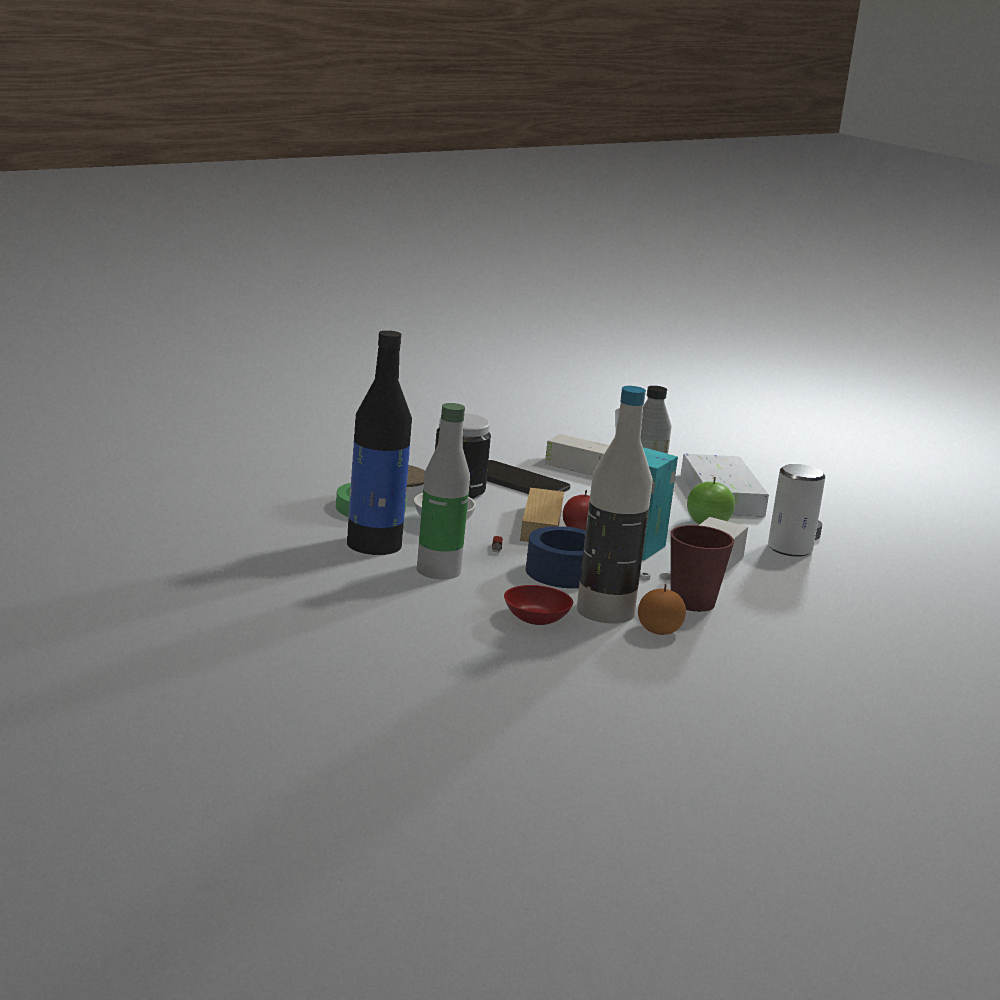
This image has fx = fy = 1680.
[request] Looking at this photo, what's the depth of the phone at (522, 478), in cm? Digits only.
[reply] 262
[request] Looking at this photo, what's the depth of the bowl at (538, 603), in cm? Digits only.
[reply] 217
[request] Looking at this photo, what's the depth of the bottle at (445, 501), in cm? Digits only.
[reply] 219
[request] Looking at this photo, what's the depth of point (866, 441), in cm? Digits only.
[reply] 301
[request] Looking at this photo, what's the depth of the block at (541, 511), in cm? Digits only.
[reply] 242
[request] Looking at this photo, what's the depth of point (606, 502), in cm? Digits only.
[reply] 210
[request] Would point (50, 297) be farther from the viewpoint than point (788, 283)? (yes/no)
[reply] No.
[request] Estimate the camera's range to point (679, 543). Answer in cm. Digits only.
[reply] 218
